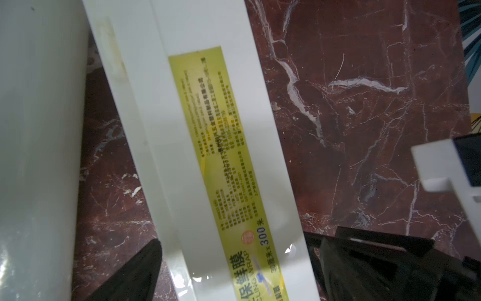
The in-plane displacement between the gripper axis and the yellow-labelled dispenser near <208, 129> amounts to 1.8 centimetres left and 5.5 centimetres up.
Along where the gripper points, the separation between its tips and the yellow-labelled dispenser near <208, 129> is 2.6 centimetres.
